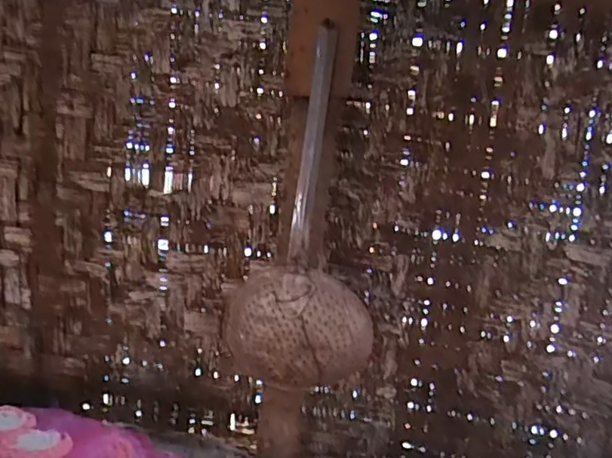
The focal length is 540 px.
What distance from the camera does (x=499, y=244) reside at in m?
0.81

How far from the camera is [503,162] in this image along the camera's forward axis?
79.1cm

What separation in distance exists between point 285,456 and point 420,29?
62.9cm

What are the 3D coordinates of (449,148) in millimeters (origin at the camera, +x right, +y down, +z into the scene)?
(210, -119, 795)

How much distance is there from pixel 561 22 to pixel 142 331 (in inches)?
30.63

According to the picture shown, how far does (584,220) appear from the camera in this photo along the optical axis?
0.79 m

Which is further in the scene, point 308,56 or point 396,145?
point 396,145

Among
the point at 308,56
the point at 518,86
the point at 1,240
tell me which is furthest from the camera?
the point at 1,240

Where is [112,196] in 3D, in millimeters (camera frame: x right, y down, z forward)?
(-294, -50, 825)

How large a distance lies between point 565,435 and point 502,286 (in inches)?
10.02

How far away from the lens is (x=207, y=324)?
0.87m

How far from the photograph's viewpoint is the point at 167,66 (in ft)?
2.59

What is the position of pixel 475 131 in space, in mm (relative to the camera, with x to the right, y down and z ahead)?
(248, -142, 792)

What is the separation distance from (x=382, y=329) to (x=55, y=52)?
0.65 metres

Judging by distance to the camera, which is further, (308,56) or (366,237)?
(366,237)

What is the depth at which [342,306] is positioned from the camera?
0.64 meters

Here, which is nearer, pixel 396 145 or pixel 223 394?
pixel 396 145

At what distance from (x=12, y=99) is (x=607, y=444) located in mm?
1041

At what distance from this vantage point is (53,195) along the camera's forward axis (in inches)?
32.90

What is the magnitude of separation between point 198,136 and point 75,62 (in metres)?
0.21

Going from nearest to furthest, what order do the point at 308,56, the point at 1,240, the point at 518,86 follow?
1. the point at 308,56
2. the point at 518,86
3. the point at 1,240

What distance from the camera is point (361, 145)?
805mm

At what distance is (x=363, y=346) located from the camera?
66.9 centimetres
